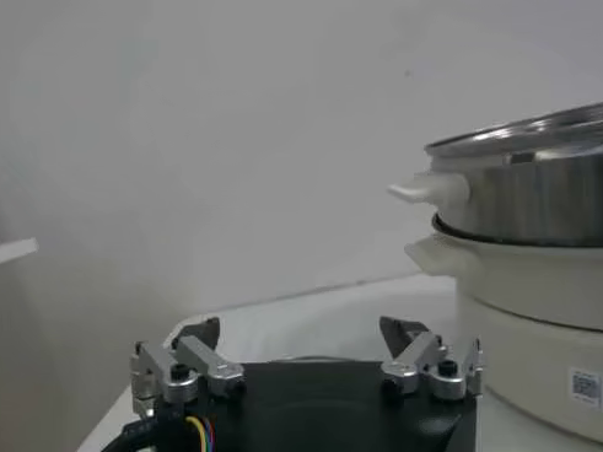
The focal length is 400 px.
Depth estimate for the spot at pixel (x=306, y=232), please.
Answer: About 69.8 cm.
Can you tell how far the spot at pixel (x=39, y=242) is from the camera?
Answer: About 71.4 cm.
How far off is the spot at pixel (x=247, y=144) from whoever took this picture?
Answer: About 67.1 cm.
Between the spot at pixel (x=509, y=98) and the spot at pixel (x=571, y=396), which is nearer the lens?
Answer: The spot at pixel (x=571, y=396).
